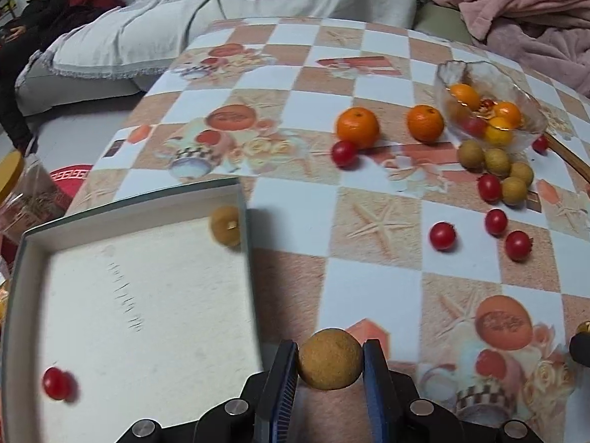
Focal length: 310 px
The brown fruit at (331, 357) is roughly 1 inch across.
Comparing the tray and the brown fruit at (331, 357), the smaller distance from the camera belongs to the brown fruit.
